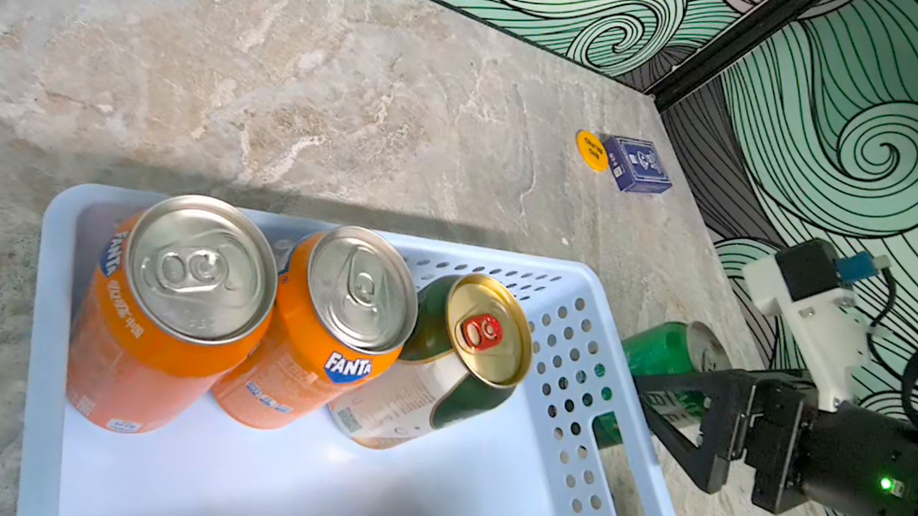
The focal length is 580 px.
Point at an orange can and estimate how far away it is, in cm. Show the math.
Location: (182, 293)
Opposite edges: (91, 282), (249, 353)
Apparent size = sqrt((249 - 91)^2 + (353 - 282)^2) = 173 px
Actual size: about 5.9 cm
Depth = focal length * actual size / apparent size = 580 * 5.9 / 173 = 19.8 cm
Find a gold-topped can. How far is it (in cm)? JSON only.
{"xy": [467, 351], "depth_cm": 26.7}
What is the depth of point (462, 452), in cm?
37.8
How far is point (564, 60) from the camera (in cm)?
71.7
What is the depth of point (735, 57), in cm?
79.7
